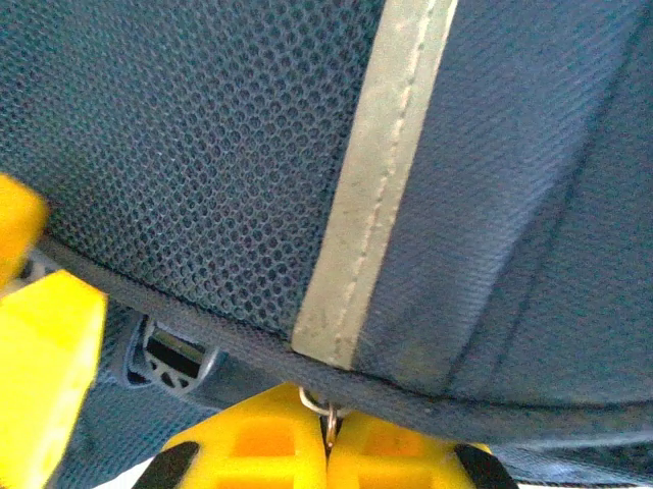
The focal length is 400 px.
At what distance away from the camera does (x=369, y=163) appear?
0.067m

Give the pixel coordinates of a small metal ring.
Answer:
(323,409)

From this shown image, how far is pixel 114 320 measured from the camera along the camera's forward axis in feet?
0.495

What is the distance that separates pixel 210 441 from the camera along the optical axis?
64mm

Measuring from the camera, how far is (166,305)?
83mm

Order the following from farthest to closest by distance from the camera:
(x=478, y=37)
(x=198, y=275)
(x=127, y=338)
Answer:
(x=127, y=338) > (x=198, y=275) > (x=478, y=37)

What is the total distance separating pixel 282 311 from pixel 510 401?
4.1 cm

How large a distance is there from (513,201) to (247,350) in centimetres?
5.3

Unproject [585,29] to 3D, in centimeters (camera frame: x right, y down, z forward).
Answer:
(3.8, -3.2, 5.8)

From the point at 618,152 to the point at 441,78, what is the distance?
2.9cm

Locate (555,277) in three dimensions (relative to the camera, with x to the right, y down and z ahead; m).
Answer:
(0.037, 0.005, 0.064)

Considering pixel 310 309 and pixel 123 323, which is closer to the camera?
pixel 310 309

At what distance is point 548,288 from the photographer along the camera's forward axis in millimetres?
64

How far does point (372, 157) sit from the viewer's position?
2.63 inches

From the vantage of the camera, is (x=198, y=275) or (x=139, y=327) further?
(x=139, y=327)

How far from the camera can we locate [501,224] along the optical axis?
0.062 metres

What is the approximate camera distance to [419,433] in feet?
0.214

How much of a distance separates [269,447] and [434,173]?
0.055 meters
